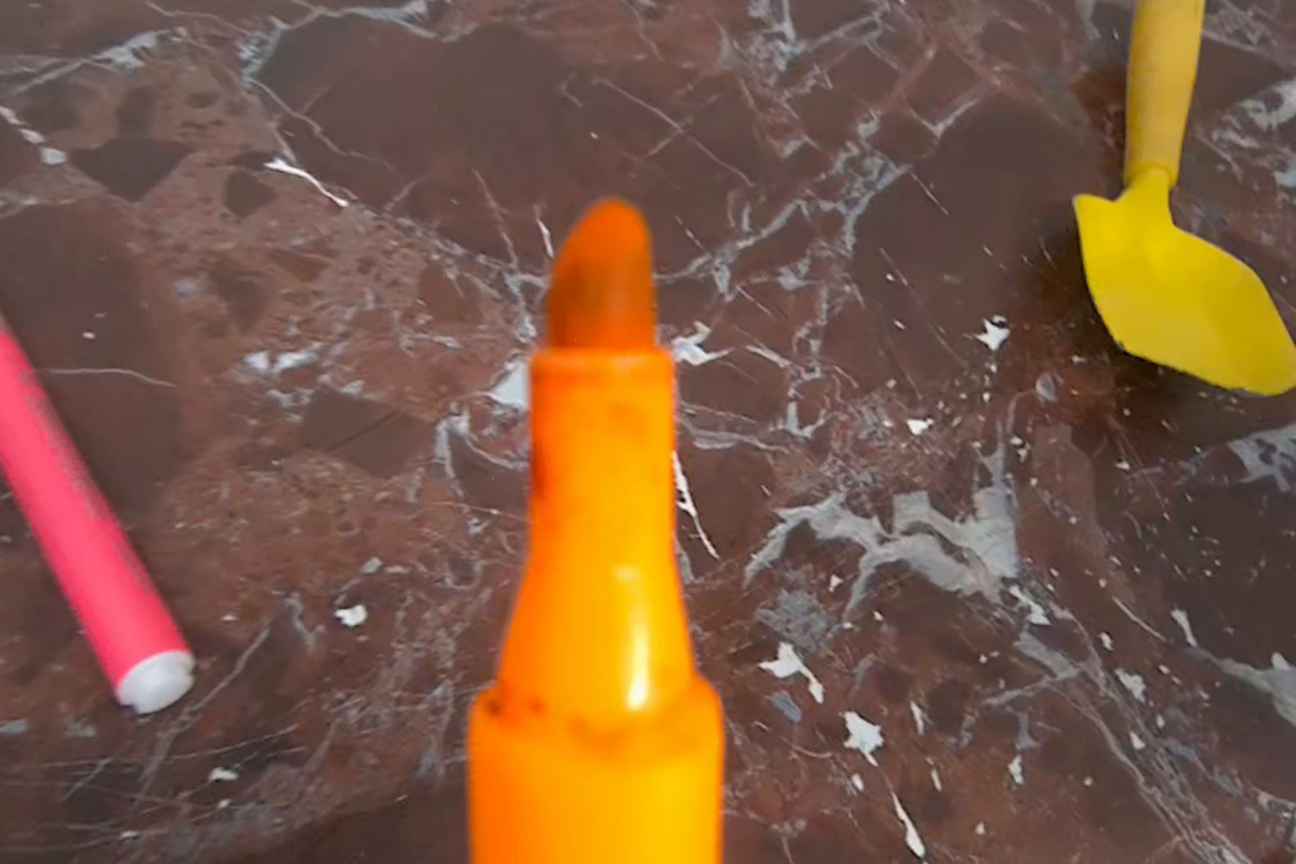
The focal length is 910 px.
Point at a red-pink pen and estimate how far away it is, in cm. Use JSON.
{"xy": [81, 537], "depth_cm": 19.8}
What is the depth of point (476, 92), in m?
0.304
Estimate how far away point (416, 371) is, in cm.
24.9
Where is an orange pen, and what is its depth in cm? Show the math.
Position in the image: (601, 717)
Edge pixels: (470, 758), (721, 758)
Size in the image = 721 - 470 = 251 px
True size ≈ 1.4 cm
Depth = focal length × true size / size in the image = 910 × 1.4 / 251 = 5.1 cm
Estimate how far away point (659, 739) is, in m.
0.048
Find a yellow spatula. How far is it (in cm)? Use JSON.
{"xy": [1186, 301], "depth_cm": 31.2}
